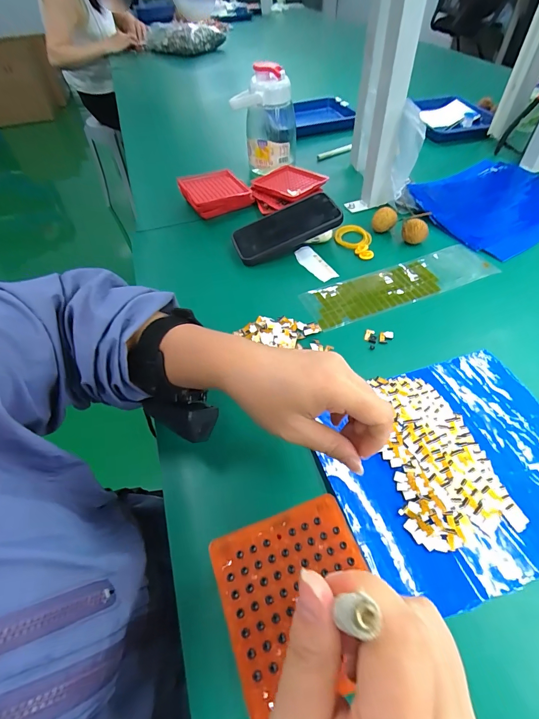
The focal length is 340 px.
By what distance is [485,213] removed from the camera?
0.590m

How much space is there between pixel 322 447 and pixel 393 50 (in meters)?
0.495

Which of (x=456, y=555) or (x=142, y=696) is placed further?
(x=456, y=555)

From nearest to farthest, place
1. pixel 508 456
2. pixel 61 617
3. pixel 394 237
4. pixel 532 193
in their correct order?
1. pixel 61 617
2. pixel 508 456
3. pixel 394 237
4. pixel 532 193

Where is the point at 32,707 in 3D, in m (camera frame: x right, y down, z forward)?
(-0.118, 0.173, 0.171)

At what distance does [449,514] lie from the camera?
0.918 ft

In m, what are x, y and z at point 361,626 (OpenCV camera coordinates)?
(0.027, 0.077, 0.099)

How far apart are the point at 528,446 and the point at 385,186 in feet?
1.469

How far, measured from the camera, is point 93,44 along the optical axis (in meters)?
1.335

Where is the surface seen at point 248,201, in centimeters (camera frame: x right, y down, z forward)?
(-3.6, -26.8, 58.5)

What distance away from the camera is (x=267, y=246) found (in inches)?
18.99

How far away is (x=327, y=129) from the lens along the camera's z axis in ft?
2.677

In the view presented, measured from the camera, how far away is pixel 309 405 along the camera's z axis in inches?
8.49

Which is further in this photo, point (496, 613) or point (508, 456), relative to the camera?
point (508, 456)

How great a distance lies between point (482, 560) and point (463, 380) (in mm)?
175

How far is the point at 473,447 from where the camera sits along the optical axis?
1.035 feet

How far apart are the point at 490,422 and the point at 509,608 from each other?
15.4 centimetres

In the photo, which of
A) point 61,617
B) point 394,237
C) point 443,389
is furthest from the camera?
point 394,237

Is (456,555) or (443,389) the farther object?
(443,389)

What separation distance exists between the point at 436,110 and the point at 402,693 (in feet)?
3.699

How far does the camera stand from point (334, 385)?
0.671 ft

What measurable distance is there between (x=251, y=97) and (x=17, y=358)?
56.8cm

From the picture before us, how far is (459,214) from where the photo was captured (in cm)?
57.9
